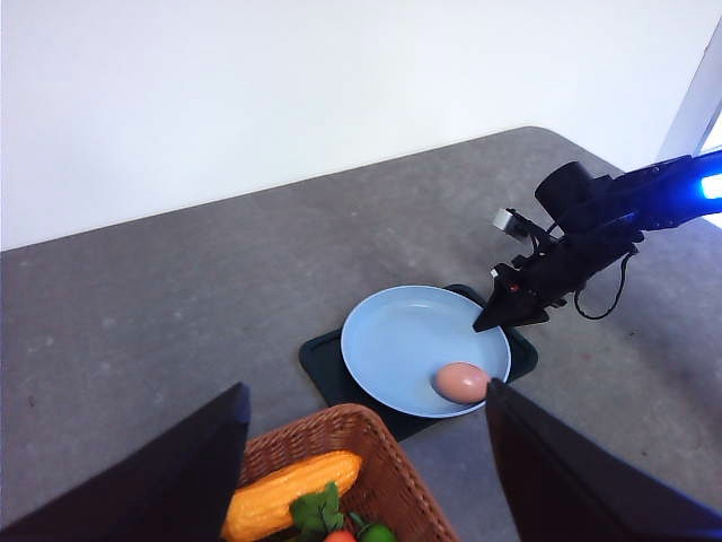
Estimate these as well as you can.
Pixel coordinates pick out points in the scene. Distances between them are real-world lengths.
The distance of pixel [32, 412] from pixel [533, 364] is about 57.3 cm.
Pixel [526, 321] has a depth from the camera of 63.6 cm.
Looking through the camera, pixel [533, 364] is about 65.0 cm away.
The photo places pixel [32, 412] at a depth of 54.3 cm.
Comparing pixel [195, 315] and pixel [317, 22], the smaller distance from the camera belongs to pixel [195, 315].
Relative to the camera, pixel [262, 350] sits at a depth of 63.2 cm.
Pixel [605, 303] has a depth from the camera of 75.6 cm.
